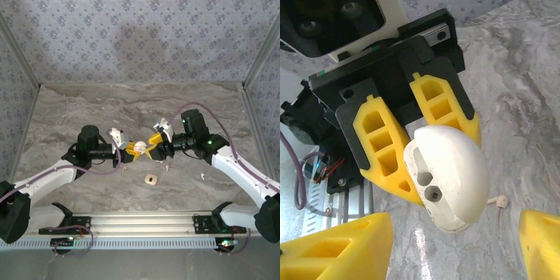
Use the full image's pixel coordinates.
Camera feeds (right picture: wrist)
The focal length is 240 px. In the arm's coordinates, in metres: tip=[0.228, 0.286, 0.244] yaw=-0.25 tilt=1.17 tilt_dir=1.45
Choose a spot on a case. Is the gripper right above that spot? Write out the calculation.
Case: pixel (452, 175)
Spot straight below the gripper: (455, 223)
Gap right in the picture ≈ 0.003 m
Gap up in the picture ≈ 0.012 m
Picture right, in the arm's axes = (cos(yaw), sin(yaw)) = (cos(-0.25), sin(-0.25)) = (0.969, -0.247)
Picture up, in the arm's axes = (-sin(yaw), cos(yaw)) = (0.247, 0.969)
Move = gap right · picture right + gap up · picture up = 0.003 · (0.969, -0.247) + 0.012 · (0.247, 0.969) = (0.006, 0.011) m
New position = tip + move = (0.228, 0.286) + (0.006, 0.011) = (0.234, 0.297) m
Length of the move = √(0.006² + 0.011²) = 0.013 m
Lined up (within 0.02 m)? 0.013 < 0.02, so yes
